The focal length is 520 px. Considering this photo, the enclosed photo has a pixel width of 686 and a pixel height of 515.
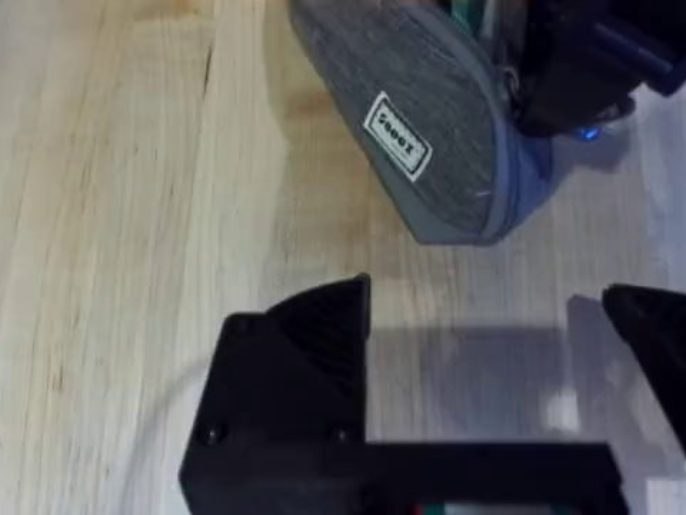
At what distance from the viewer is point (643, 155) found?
25.7cm

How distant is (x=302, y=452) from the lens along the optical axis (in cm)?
10.7

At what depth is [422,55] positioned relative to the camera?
199mm

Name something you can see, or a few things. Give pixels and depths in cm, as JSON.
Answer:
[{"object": "blue-grey bag", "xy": [419, 129], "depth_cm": 21.8}]

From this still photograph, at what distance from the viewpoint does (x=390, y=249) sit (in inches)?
10.19

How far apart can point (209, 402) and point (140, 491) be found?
14.9 centimetres

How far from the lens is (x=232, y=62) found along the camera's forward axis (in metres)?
0.29

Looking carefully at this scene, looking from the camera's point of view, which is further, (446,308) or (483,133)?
(446,308)

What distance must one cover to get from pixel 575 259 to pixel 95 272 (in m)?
0.24

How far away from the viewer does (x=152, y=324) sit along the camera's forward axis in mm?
262

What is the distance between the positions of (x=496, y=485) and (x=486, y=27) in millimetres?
151

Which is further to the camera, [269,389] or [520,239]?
[520,239]

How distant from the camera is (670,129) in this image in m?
0.26

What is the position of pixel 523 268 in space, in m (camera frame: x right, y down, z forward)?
(0.088, 0.005, 0.249)

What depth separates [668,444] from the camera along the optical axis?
22.3 centimetres

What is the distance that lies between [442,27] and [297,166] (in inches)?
4.43

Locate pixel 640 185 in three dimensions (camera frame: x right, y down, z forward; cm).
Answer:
(14.9, -3.6, 25.3)

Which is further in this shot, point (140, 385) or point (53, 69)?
point (53, 69)
